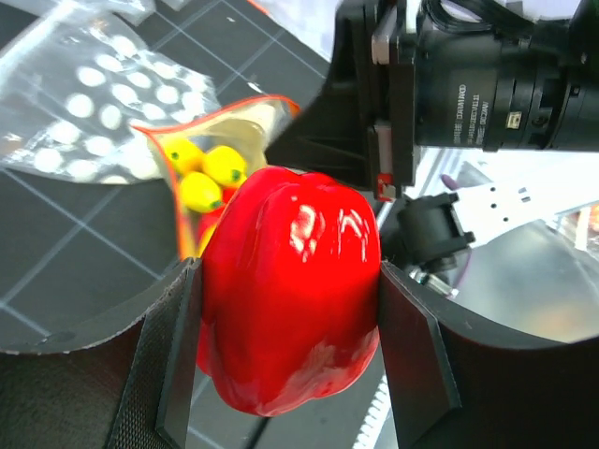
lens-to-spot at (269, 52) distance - 59.3 cm
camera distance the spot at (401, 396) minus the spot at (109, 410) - 4.4 cm
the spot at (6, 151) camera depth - 41.0 cm
